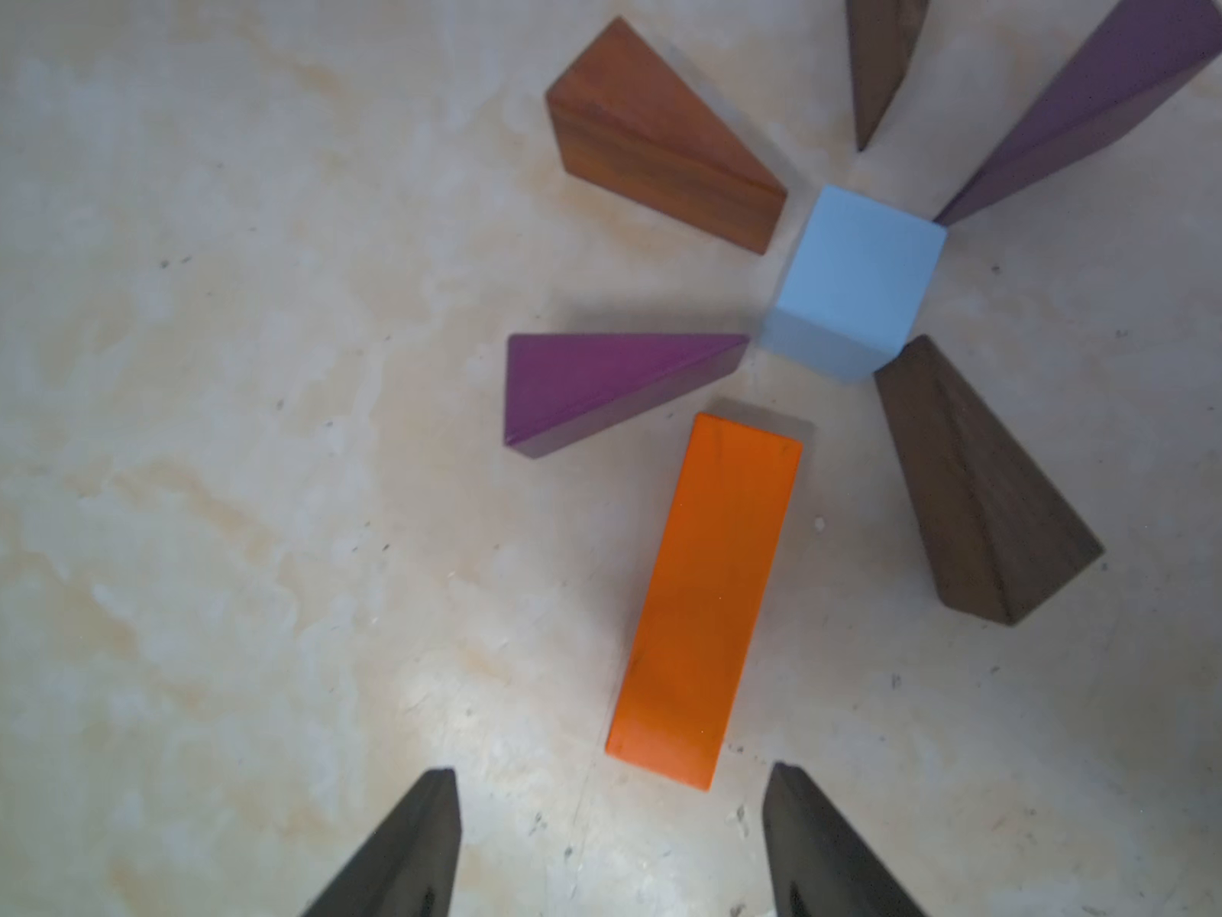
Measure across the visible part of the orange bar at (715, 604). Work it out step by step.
Real size ≈ 2.8 cm
Edge pixels: (649, 586), (756, 616)
Size in the image = sqrt((756 - 649)^2 + (616 - 586)^2) = 111 px
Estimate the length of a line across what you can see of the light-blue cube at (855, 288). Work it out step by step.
Real size ≈ 3.1 cm
Edge pixels: (791, 263), (916, 313)
Size in the image = sqrt((916 - 791)^2 + (313 - 263)^2) = 135 px
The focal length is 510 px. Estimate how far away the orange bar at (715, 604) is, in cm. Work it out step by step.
Depth = focal length * real size / size in the image = 510 * 2.8 / 111 = 12.9 cm
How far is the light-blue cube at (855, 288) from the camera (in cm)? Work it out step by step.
Depth = focal length * real size / size in the image = 510 * 3.1 / 135 = 11.7 cm
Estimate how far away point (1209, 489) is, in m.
0.136
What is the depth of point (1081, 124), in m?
0.114
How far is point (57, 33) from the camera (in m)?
0.176
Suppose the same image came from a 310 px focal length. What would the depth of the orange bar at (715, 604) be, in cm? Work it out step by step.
Depth = focal length * real size / size in the image = 310 * 2.8 / 111 = 7.8 cm
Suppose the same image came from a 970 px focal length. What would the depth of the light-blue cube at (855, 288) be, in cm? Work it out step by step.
Depth = focal length * real size / size in the image = 970 * 3.1 / 135 = 22.3 cm
